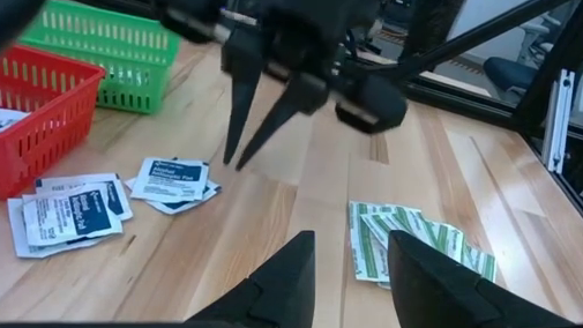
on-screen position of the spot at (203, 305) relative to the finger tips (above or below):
below
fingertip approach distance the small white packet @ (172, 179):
6.8 inches
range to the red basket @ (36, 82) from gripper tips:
12.0 inches
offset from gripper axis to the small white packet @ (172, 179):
4.9 inches to the left and 1.5 inches down
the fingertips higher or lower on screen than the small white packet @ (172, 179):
lower
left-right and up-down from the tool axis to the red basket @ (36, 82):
9.1 inches to the left and 1.3 inches up
